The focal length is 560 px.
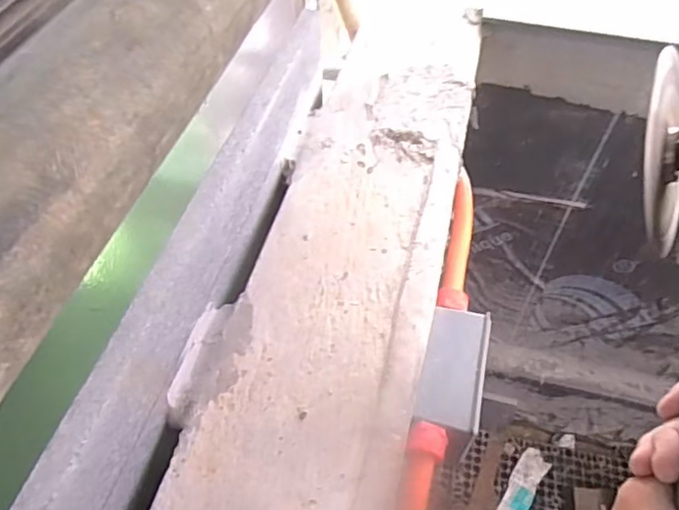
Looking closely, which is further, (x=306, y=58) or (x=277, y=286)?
(x=306, y=58)

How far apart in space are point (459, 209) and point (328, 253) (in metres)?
0.186

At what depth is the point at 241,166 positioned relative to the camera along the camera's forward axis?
473 mm

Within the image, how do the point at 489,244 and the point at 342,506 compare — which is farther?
the point at 489,244

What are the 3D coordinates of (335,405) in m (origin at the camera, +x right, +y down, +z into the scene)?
(-0.003, 0.111, 0.418)

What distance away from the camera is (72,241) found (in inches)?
5.24

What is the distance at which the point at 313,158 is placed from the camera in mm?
585

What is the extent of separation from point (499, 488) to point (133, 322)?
1.332 meters

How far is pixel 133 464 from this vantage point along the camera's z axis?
0.387 metres

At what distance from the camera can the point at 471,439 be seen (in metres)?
1.497

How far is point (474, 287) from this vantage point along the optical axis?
49.33 inches

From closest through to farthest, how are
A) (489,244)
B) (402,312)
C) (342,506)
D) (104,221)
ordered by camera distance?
(104,221)
(342,506)
(402,312)
(489,244)

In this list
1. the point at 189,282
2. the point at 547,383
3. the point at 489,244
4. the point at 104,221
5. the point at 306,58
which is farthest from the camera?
the point at 547,383

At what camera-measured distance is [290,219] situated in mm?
533

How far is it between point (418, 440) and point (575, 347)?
1043 millimetres

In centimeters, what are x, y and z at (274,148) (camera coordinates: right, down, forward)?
(-6.3, -10.4, 54.7)

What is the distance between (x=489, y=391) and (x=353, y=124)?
41.01 inches

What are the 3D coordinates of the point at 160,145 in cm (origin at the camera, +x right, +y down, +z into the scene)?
(-5.2, -3.2, 16.5)

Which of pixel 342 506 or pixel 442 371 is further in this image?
pixel 442 371

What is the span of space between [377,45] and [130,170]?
0.614 meters

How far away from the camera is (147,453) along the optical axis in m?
0.404

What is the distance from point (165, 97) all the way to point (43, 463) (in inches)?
9.61

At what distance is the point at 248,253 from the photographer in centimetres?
53.2
